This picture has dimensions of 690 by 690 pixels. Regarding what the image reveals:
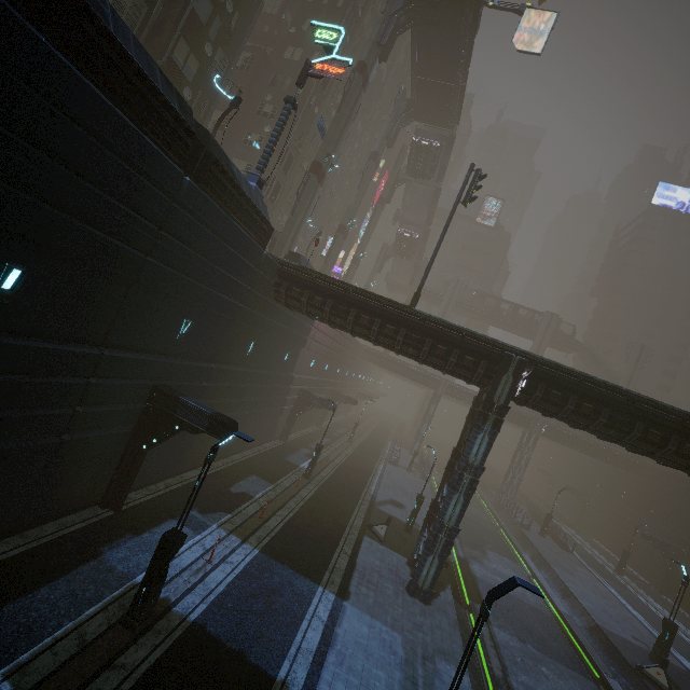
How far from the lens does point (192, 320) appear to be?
14.0 m

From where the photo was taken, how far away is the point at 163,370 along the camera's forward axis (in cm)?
1322

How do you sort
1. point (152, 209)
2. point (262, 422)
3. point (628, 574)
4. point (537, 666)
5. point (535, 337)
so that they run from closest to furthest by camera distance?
point (152, 209)
point (537, 666)
point (262, 422)
point (628, 574)
point (535, 337)

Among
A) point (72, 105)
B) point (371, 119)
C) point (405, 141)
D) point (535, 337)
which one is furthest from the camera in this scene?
point (405, 141)

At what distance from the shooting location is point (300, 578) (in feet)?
44.9

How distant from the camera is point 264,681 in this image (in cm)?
909

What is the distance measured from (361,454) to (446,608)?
22.2m

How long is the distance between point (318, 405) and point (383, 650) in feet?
63.5

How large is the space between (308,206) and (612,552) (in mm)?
54487

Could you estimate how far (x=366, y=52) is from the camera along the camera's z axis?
27688 mm

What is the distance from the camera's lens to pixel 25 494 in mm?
10141

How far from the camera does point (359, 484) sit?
27.8 m

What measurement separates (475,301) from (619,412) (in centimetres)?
5060

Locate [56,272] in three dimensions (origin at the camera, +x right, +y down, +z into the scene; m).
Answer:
(-7.16, -1.81, 8.56)

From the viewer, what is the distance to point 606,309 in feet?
240

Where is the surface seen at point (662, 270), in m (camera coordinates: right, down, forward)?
(63.73, -15.04, 69.25)

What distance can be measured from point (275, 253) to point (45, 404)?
19.7m

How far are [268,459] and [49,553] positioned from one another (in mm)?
15105

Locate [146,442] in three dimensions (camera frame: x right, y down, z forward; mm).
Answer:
(-7477, 3668, 12969)

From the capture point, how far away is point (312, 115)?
3319cm

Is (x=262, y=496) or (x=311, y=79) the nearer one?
(x=262, y=496)

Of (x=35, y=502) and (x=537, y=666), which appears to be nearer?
(x=35, y=502)

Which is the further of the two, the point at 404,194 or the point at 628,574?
the point at 404,194
